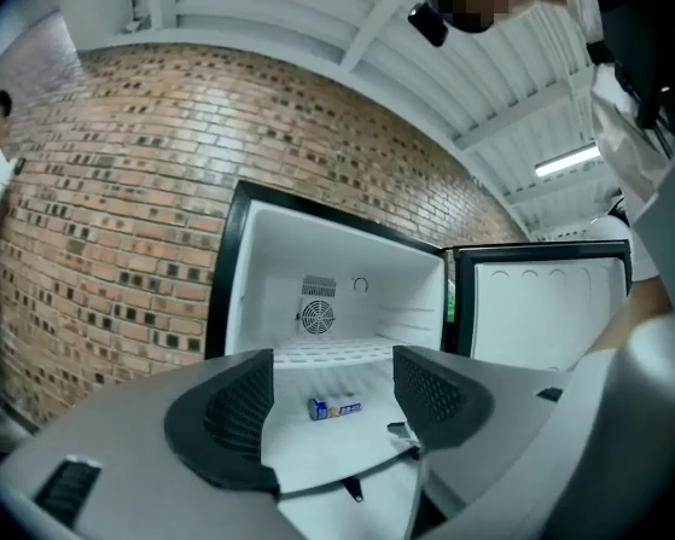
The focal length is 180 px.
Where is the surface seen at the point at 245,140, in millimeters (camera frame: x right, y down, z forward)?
(-398, -555, 627)

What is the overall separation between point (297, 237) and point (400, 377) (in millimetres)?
243

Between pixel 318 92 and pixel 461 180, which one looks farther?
pixel 461 180

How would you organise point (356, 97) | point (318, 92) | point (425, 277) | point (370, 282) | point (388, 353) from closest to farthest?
1. point (388, 353)
2. point (425, 277)
3. point (370, 282)
4. point (318, 92)
5. point (356, 97)

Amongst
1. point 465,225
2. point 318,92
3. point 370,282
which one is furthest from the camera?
point 465,225

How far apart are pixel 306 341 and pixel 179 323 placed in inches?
19.47

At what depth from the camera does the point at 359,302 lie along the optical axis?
1.633ft

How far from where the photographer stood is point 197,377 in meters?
0.051

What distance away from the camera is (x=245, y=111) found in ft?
2.047

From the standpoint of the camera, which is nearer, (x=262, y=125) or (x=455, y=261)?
(x=455, y=261)

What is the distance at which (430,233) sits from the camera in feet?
3.613

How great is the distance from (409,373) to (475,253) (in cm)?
33.7

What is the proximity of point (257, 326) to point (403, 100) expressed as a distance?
79.25 inches

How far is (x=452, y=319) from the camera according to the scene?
13.94 inches

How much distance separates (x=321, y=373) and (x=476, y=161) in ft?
9.094

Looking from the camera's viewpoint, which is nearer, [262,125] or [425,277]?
[425,277]

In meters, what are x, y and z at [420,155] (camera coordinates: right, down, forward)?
(0.645, -0.871, 1.172)

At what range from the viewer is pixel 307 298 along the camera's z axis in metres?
0.425

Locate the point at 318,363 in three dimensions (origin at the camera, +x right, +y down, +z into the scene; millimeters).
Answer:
(-28, 138, 255)

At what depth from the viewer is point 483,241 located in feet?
5.008

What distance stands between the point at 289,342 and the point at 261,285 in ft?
0.442

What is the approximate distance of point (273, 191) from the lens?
0.205 m

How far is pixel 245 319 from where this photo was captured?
14.02 inches
